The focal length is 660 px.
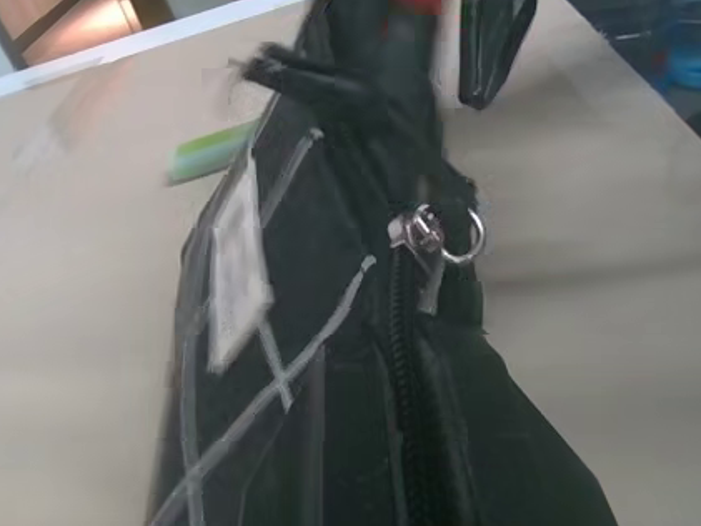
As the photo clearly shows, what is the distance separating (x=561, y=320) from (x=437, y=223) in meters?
0.127

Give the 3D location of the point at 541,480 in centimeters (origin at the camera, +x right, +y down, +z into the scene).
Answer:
(1.9, 2.1, 6.3)

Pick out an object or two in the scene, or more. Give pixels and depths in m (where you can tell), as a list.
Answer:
- zipper slider (427, 233): 0.106 m
- lime-green highlighter (213, 158)

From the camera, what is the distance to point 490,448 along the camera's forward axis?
0.214 ft

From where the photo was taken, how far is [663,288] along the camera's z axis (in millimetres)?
219

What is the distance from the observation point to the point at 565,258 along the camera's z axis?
9.62 inches

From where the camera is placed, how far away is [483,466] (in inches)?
2.50

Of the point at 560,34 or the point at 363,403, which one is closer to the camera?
the point at 363,403

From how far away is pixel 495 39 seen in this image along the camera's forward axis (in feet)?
0.580

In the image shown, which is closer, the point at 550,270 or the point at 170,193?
the point at 550,270

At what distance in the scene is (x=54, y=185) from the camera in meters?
0.462

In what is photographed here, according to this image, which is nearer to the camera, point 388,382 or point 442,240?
point 388,382

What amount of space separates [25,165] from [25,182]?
34 millimetres

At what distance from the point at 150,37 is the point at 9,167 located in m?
0.255

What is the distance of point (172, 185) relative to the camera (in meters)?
0.397

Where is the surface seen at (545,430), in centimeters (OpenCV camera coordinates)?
(2.1, 1.8, 7.0)

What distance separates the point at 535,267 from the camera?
0.803 ft

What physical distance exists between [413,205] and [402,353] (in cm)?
3.9
